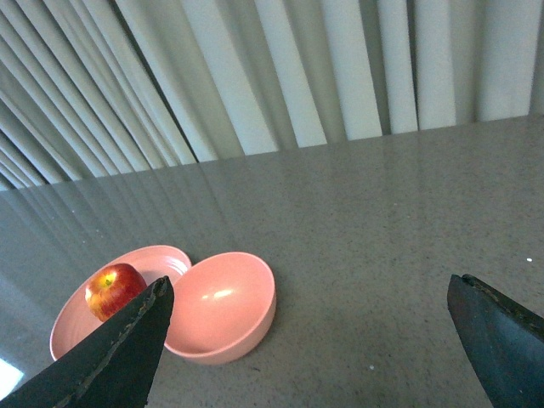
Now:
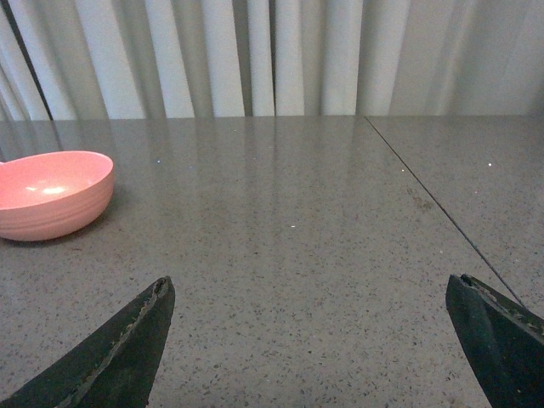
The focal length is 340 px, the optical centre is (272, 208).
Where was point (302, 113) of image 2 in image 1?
[453, 122]
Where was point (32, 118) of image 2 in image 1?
[183, 162]
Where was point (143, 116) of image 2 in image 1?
[276, 149]
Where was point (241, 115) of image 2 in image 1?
[378, 134]
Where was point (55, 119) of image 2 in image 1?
[201, 161]
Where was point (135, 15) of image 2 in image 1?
[258, 54]
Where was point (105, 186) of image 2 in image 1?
[272, 309]
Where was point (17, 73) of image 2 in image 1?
[165, 128]
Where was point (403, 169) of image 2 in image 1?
out of view
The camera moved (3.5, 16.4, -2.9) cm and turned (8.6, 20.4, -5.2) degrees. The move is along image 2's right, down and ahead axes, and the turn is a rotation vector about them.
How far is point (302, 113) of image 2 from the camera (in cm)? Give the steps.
Match in image 1: (453, 122)
Lens distortion: small
Corrected for the turn = (453, 122) rotated by (-8.6, -20.4, 5.2) degrees = (319, 191)
Disparity in y = 191 - 113 = 78 px
Pixels from centre = 191 - 208 = -17 px
Depth = (focal length * move down - pixels from centre * move ahead) / disparity = (340 * 16.4 - (-17) * (-2.9)) / 78 = (5576 - 49.3) / 78 = 5526.7 / 78 = 70.9 cm
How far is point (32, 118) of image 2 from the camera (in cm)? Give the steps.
Match in image 1: (183, 162)
Lens distortion: small
Corrected for the turn = (183, 162) rotated by (-8.6, -20.4, 5.2) degrees = (39, 195)
Disparity in y = 195 - 118 = 77 px
Pixels from centre = 195 - 208 = -13 px
Depth = (focal length * move down - pixels from centre * move ahead) / disparity = (340 * 16.4 - (-13) * (-2.9)) / 77 = (5576 - 37.7) / 77 = 5538.3 / 77 = 71.9 cm
